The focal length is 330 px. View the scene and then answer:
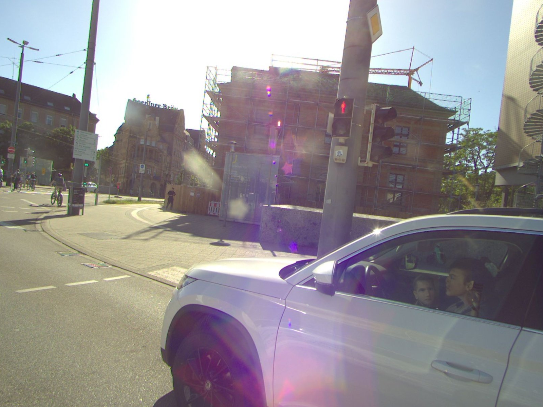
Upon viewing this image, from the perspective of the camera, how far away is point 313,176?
2861cm

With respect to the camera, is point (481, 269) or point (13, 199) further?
point (13, 199)

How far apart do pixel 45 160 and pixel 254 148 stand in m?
56.8

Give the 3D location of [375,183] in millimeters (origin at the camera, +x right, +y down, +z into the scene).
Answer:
(9074, -1679, 29140)

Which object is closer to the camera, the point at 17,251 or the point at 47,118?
the point at 17,251

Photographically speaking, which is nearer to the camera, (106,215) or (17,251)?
(17,251)

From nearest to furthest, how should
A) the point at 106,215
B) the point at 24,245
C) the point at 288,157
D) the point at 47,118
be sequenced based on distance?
the point at 24,245, the point at 106,215, the point at 288,157, the point at 47,118

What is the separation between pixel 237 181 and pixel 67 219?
944cm

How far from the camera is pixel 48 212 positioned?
1630 cm

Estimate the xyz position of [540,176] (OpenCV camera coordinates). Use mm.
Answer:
(20905, -1976, 25658)

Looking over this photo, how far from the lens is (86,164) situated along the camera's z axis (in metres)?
19.2

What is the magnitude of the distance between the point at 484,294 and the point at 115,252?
8.14 metres

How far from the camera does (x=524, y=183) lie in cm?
3042

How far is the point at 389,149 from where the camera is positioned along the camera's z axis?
479cm

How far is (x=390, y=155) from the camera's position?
4830mm

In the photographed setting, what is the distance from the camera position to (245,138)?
29750mm

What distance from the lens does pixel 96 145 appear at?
52.5 ft

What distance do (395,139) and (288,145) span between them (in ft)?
81.0

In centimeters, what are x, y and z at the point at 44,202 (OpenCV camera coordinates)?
(-1429, -2, 2141)

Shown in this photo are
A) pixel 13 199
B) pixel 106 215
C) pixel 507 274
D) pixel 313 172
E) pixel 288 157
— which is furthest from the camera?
pixel 288 157

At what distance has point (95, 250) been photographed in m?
8.48

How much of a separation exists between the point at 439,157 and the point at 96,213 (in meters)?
26.8

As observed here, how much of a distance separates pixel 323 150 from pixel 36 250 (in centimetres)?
2376
